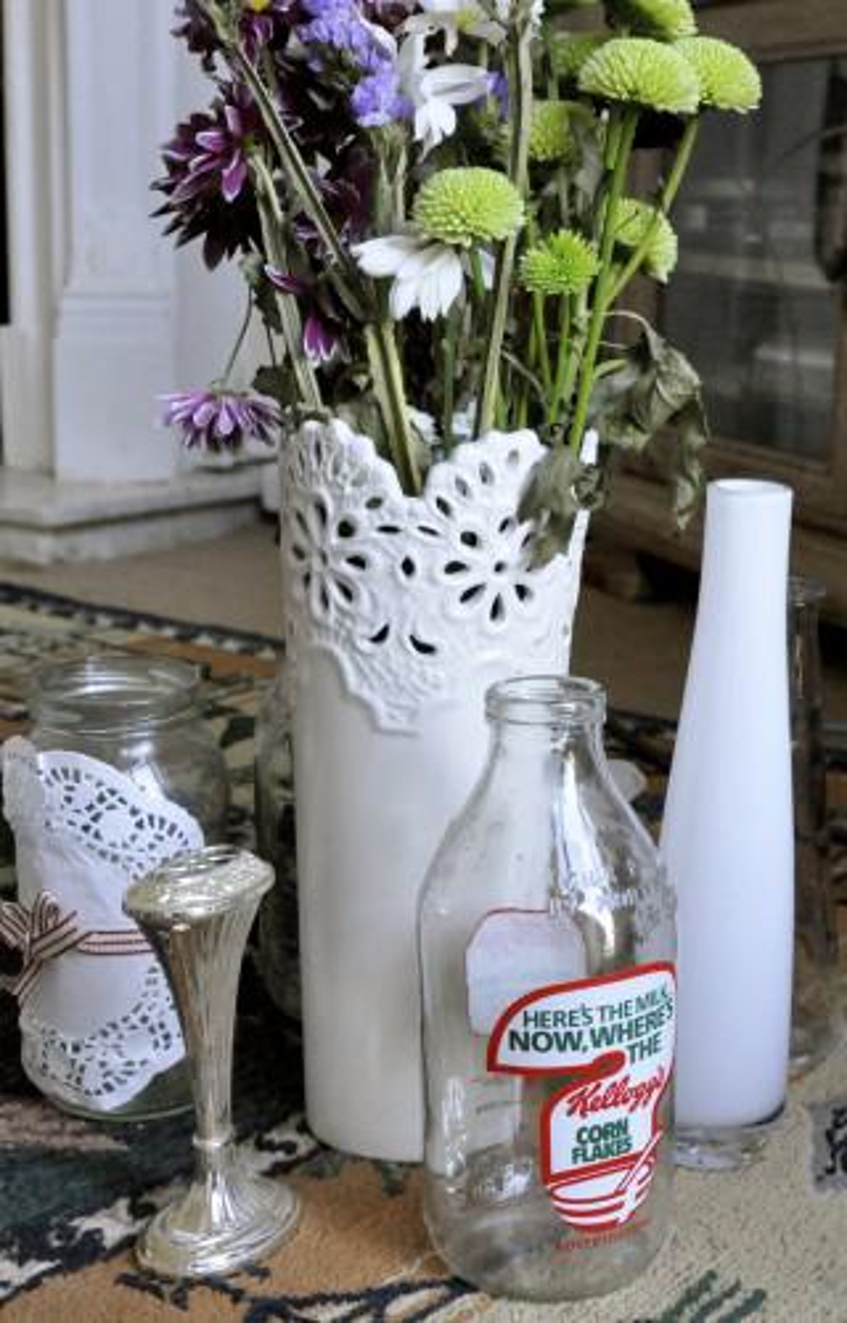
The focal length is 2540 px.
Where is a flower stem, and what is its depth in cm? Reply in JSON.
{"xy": [512, 242], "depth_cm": 76.3}
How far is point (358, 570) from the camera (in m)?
0.80
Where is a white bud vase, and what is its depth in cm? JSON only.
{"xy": [737, 834], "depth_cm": 82.4}
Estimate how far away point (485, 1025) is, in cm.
76.9
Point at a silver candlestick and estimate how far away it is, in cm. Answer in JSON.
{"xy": [205, 1006], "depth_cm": 77.1}
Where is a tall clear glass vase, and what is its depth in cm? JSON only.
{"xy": [811, 842], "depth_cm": 89.9}
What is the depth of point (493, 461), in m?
0.79
